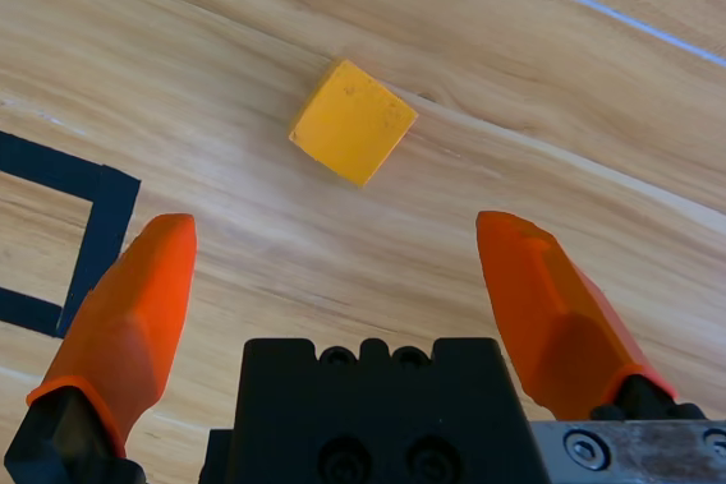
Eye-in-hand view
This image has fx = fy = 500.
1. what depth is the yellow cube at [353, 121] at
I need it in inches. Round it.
Estimated at 8 inches.
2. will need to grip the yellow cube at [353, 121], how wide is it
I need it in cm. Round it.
4 centimeters, roughly.
